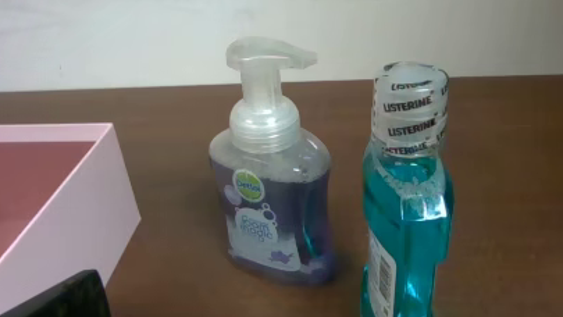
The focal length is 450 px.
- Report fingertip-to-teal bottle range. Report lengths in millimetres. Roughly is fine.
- The gap is 102 millimetres.
